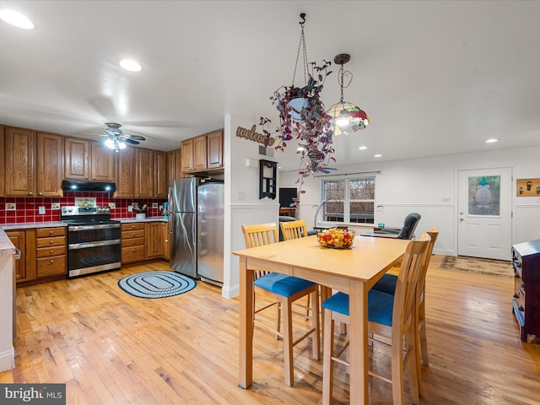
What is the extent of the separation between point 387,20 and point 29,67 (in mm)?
2706

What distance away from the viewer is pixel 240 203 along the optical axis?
3.26 meters

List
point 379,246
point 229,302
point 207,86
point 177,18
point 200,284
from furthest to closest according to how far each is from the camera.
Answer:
point 200,284 > point 229,302 > point 207,86 > point 379,246 > point 177,18

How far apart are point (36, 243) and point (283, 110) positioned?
3976 mm

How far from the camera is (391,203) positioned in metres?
6.23

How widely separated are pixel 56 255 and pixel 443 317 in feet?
16.4

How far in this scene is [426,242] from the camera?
4.36ft

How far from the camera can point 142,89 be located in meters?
2.47

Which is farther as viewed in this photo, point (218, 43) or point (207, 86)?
point (207, 86)

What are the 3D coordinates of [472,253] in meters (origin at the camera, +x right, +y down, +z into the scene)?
(4.19, 1.06, 5.28)

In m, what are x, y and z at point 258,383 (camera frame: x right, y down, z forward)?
(-0.08, 1.19, 1.68)

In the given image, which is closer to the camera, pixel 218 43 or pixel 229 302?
pixel 218 43

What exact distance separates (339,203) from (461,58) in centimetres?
536

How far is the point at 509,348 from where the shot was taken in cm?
210

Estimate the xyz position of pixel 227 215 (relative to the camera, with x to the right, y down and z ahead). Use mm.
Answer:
(-533, 164, 3184)

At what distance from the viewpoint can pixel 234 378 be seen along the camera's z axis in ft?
5.67

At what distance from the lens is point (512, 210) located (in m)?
4.88

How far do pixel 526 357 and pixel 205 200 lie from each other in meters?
3.55

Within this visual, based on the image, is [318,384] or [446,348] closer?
[318,384]

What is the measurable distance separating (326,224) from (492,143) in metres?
4.00

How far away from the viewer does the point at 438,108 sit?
2.90 metres

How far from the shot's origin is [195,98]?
2.68 m

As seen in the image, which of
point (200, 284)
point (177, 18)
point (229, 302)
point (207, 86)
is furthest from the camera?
point (200, 284)
